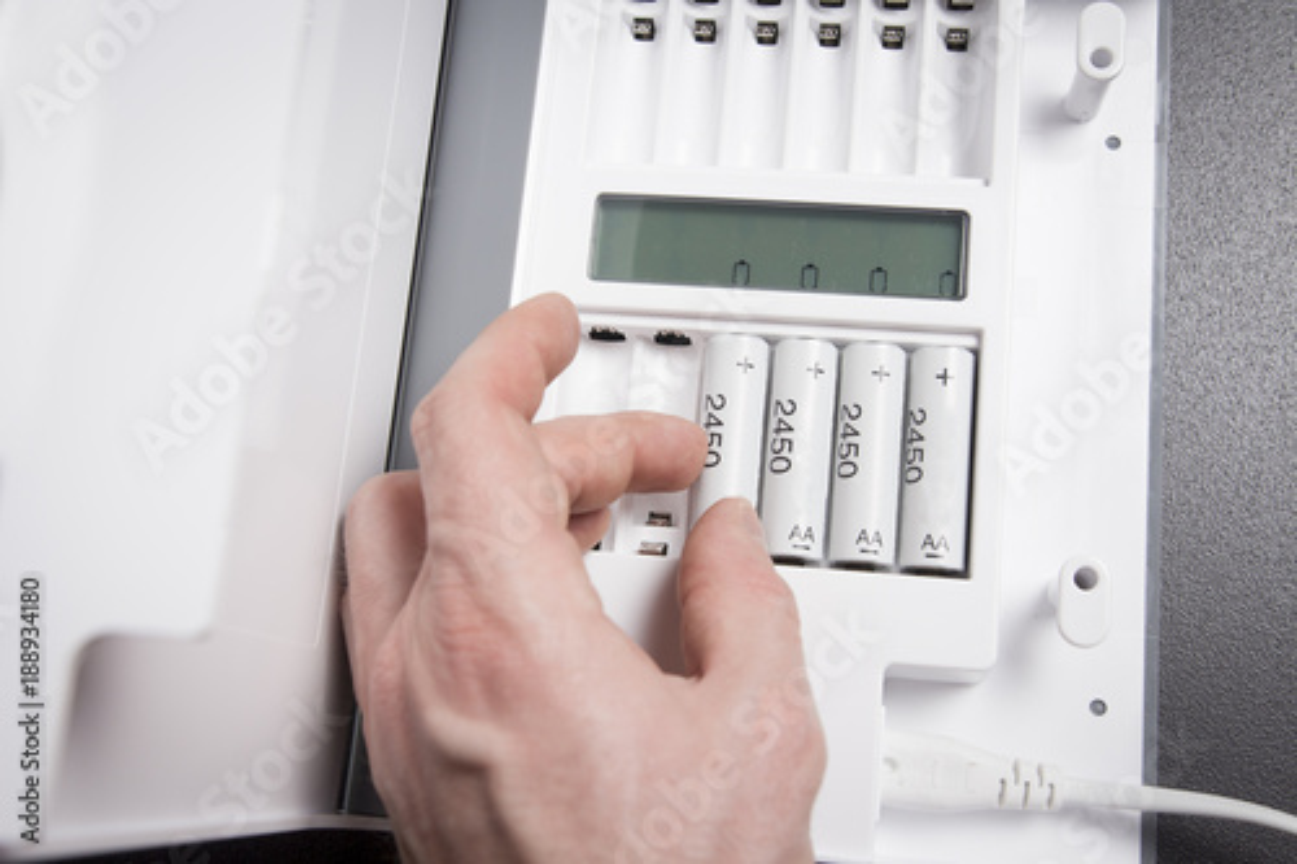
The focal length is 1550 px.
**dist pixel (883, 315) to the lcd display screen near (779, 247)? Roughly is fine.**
3 centimetres

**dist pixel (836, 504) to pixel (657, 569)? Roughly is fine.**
4 centimetres

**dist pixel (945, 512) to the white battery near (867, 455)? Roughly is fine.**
2 centimetres

